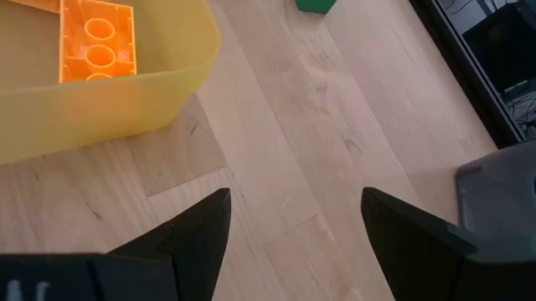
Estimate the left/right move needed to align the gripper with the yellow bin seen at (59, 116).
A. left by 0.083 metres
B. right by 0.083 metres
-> A.
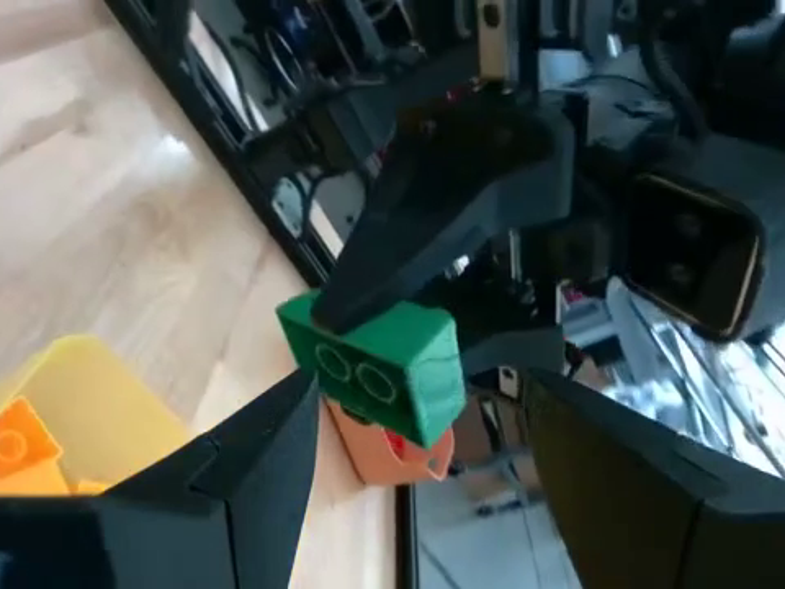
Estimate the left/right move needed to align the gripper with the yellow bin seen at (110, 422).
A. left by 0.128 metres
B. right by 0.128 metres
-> A.
